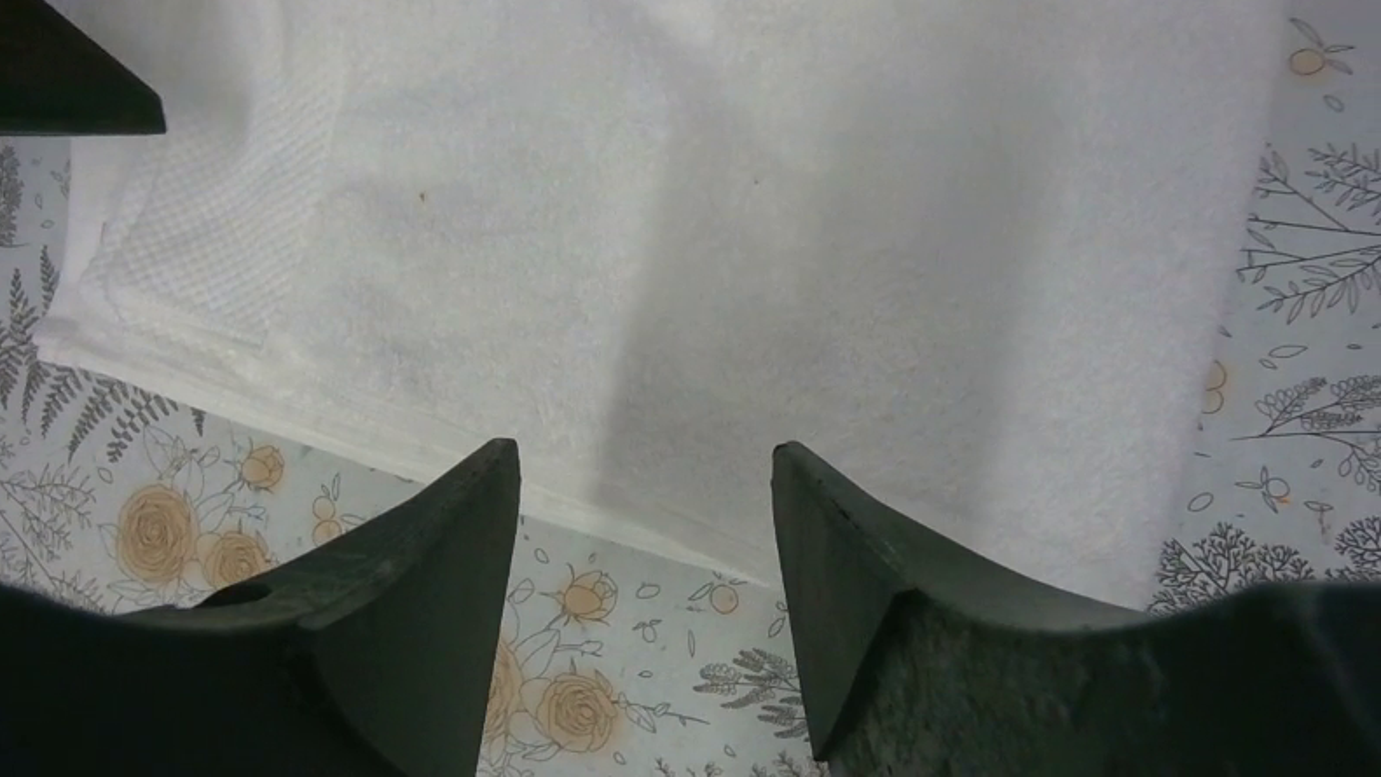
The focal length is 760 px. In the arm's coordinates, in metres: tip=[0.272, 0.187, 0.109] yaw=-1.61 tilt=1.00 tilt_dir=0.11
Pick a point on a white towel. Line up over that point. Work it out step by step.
White towel: pixel (659, 205)
Spot straight below the gripper: (723, 450)
Error right in the image ≈ -0.021 m
Error up in the image ≈ 0.085 m
Image right, in the arm's axes = (cos(yaw), sin(yaw)) = (cos(-1.61), sin(-1.61)) = (-0.039, -0.999)
Image up, in the arm's axes = (-sin(yaw), cos(yaw)) = (0.999, -0.039)
Move = error right × image right + error up × image up = -0.021 × (-0.039, -0.999) + 0.085 × (0.999, -0.039) = (0.086, 0.018) m
Goal = tip + move = (0.272, 0.187) + (0.086, 0.018) = (0.358, 0.205) m
Length of the move = √(0.086² + 0.018²) = 0.088 m
Lined up to begin with (within 0.02 m)? 0.088 ≥ 0.02, so no
